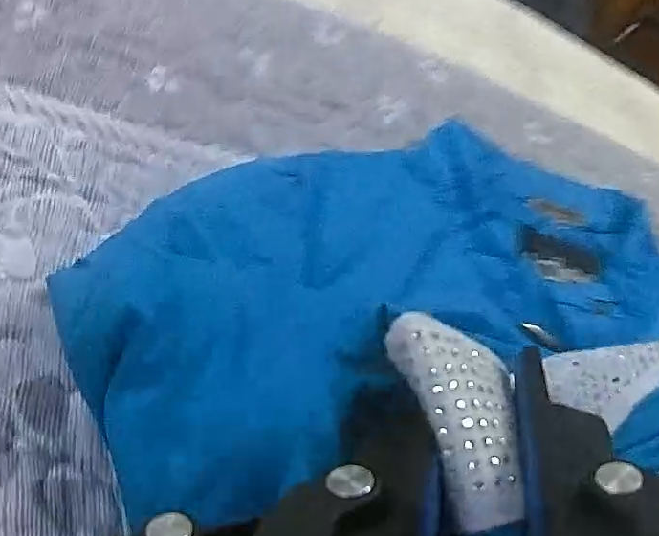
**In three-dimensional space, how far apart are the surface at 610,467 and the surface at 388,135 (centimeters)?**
Somewhere around 27.2 cm.

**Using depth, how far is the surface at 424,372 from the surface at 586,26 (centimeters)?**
Around 68.2 cm.

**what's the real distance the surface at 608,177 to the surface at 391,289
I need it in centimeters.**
It's about 26.3 cm.

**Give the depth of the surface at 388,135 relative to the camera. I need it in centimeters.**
Depth: 32.6 cm.

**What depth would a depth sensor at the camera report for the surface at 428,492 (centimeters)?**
8.2 cm or so.

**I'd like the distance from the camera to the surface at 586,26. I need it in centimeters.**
63.7 cm from the camera.

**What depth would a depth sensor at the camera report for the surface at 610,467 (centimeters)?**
It's about 7.5 cm away.

